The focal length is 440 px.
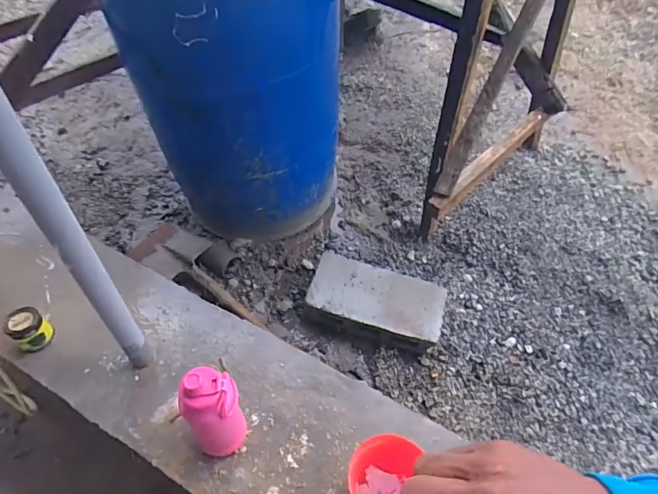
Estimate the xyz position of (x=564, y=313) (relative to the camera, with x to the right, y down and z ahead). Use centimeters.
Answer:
(74.2, 21.0, 139.3)

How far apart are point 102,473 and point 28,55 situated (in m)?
1.179

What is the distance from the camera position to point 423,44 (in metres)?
2.140

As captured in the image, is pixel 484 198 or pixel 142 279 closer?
pixel 142 279

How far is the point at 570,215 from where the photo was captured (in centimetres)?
156.1

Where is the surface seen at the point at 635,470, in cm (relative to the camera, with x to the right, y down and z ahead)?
(82.6, 60.2, 119.7)

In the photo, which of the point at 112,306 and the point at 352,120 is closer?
the point at 112,306

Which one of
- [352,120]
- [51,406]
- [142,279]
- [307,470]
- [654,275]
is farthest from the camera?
[352,120]

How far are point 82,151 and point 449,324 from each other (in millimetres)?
1666

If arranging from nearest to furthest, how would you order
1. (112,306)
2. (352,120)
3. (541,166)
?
(112,306) < (541,166) < (352,120)

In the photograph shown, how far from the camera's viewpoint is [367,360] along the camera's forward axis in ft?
4.376

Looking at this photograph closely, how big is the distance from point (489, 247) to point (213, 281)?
919 mm

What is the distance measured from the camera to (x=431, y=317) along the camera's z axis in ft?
4.254

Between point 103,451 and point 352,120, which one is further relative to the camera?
point 352,120

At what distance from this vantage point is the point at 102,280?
28.96 inches

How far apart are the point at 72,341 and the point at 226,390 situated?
1.694 feet

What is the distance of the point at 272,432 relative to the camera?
888 mm

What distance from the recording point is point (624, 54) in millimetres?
2147

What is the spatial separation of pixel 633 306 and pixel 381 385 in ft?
2.825

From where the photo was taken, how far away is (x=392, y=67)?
80.66 inches

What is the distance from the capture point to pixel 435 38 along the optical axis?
217.0cm

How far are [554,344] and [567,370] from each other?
0.078 meters

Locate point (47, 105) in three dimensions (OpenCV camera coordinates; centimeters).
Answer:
(-135.9, -68.0, 208.6)
